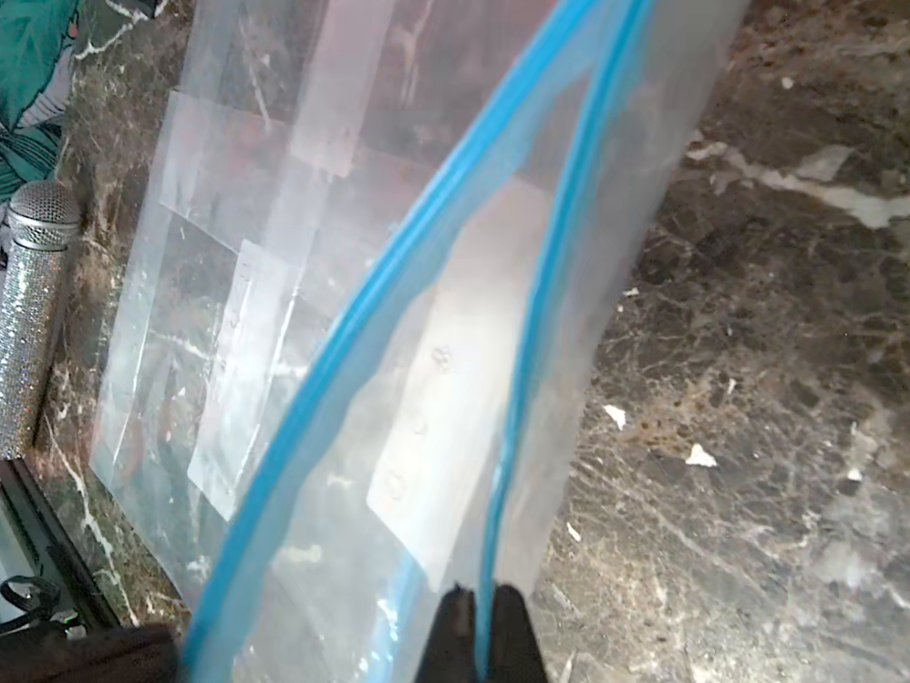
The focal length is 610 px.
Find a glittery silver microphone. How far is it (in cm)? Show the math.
Pixel: (40, 209)
Endpoints: (13, 458), (47, 181)
Size in the image = √((47 − 13)² + (458 − 181)²) = 279 px
Real size ≈ 23.5 cm
Depth = focal length × real size ÷ size in the image = 610 × 23.5 ÷ 279 = 51.4 cm
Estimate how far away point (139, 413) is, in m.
0.419
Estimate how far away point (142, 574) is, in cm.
39.7
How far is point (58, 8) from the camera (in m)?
0.601
